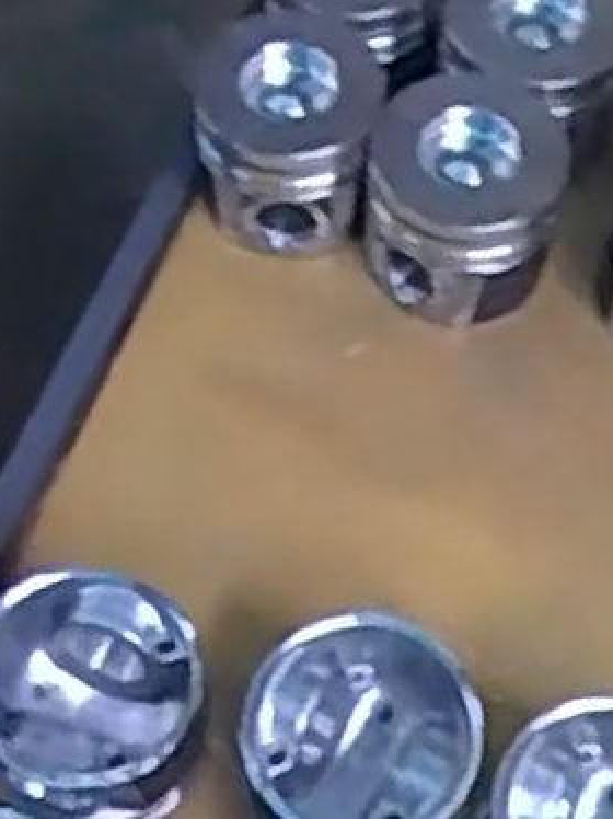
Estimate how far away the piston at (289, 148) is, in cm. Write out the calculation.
Endpoints: (294, 10), (294, 255)
True span ≈ 12.9 cm
Apparent span = 255 − 10 = 245 px
Focal length ≈ 1560 px
Distance from the camera = focal length × true span ÷ apparent span = 1560 × 12.9 ÷ 245 = 82.1 cm
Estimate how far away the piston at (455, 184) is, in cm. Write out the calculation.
Endpoints: (466, 74), (466, 326)
True span ≈ 12.9 cm
Apparent span = 326 − 74 = 252 px
Distance from the camera = focal length × true span ÷ apparent span = 1560 × 12.9 ÷ 252 = 79.9 cm
